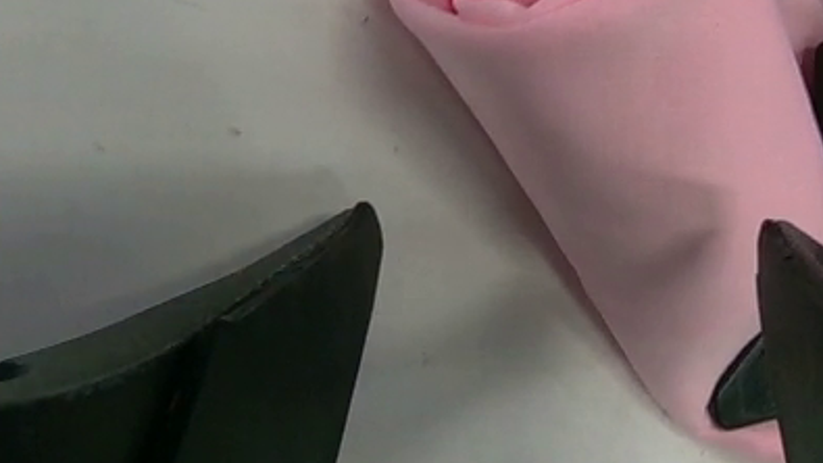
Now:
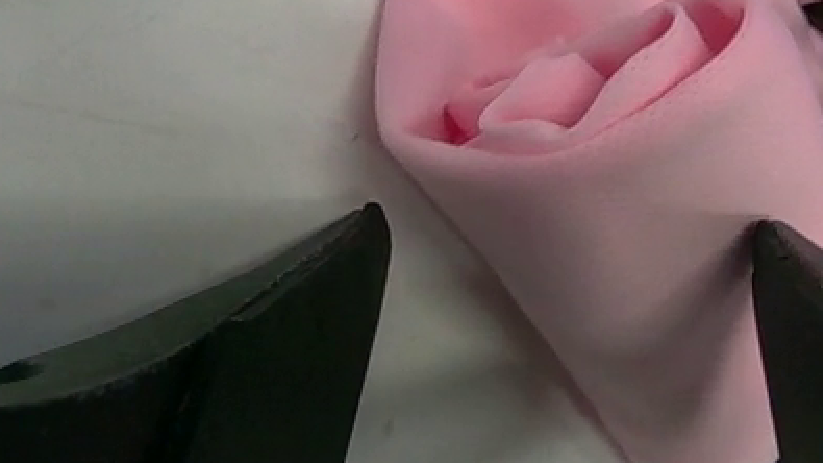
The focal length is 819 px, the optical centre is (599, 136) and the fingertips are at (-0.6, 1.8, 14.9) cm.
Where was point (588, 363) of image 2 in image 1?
[562, 219]
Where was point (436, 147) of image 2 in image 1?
[435, 12]
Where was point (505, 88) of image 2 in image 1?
out of view
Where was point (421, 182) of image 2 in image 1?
[423, 41]
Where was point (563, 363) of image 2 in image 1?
[541, 217]
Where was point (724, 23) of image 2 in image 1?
out of view
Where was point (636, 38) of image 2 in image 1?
out of view
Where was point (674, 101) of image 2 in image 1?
out of view
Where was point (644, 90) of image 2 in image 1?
out of view
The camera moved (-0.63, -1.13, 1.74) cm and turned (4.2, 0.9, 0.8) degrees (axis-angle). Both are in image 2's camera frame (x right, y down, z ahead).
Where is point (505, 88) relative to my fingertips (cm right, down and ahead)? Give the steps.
In image 1: out of view, so can't triangulate
Depth by eye ≈ 15.3 cm
Right of the camera = (x − centre x) × depth / focal length = (505 − 599) × 15.3 / 819 = -1.8 cm
Down from the camera = (y − centre y) × depth / focal length = (88 − 136) × 15.3 / 819 = -0.9 cm
Offset = (right, down, depth) − fingertips = (-1.8, -0.9, 15.3) − (-0.6, 1.8, 14.9) = (-1.2, -2.7, 0.4) cm
If I closed now, would that point be between the fingertips? no
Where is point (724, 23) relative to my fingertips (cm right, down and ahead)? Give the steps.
In image 1: out of view, so can't triangulate
Depth by eye ≈ 14.5 cm
Right of the camera = (x − centre x) × depth / focal length = (724 − 599) × 14.5 / 819 = 2.2 cm
Down from the camera = (y − centre y) × depth / focal length = (23 − 136) × 14.5 / 819 = -2.0 cm
Offset = (right, down, depth) − fingertips = (2.2, -2.0, 14.5) − (-0.6, 1.8, 14.9) = (2.8, -3.8, -0.4) cm
If I closed now, would that point be between the fingertips? no
